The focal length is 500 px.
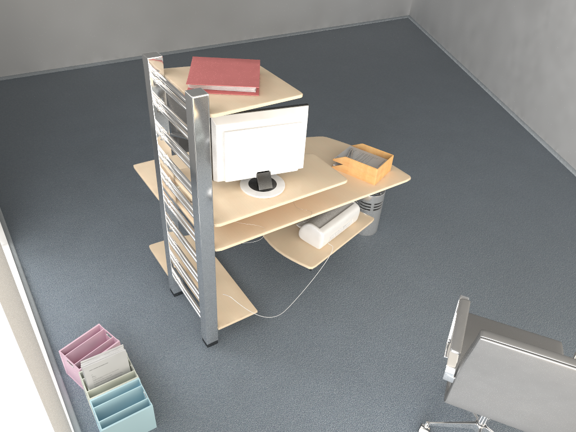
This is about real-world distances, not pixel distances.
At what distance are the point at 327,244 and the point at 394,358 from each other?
2.71 feet

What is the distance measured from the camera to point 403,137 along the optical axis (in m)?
5.16

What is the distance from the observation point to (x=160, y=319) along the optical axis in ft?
10.0

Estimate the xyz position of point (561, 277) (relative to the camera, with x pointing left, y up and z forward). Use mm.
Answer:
(-1969, -443, 3589)

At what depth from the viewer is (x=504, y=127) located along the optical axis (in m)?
5.48

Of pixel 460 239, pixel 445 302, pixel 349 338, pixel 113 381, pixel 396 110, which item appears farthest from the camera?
pixel 396 110

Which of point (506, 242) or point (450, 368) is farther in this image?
point (506, 242)

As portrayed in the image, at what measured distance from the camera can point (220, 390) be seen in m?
2.70

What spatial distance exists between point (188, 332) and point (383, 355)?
1.17 meters

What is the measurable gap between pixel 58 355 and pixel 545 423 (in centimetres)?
246

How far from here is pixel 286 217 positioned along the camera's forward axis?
2.75m

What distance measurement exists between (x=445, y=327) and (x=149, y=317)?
1.85m

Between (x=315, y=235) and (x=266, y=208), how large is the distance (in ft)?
2.39

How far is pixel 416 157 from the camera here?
4.85m

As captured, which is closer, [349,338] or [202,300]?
[202,300]

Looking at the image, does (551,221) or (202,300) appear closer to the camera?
(202,300)

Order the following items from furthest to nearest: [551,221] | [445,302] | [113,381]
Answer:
1. [551,221]
2. [445,302]
3. [113,381]

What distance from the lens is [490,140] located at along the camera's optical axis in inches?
205

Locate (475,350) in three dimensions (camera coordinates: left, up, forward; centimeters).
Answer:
(-69, -49, 182)

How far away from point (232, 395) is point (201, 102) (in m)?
1.57

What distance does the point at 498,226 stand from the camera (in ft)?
13.2

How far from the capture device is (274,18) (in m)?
7.27

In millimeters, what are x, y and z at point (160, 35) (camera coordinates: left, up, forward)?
(1650, 2335, 6462)
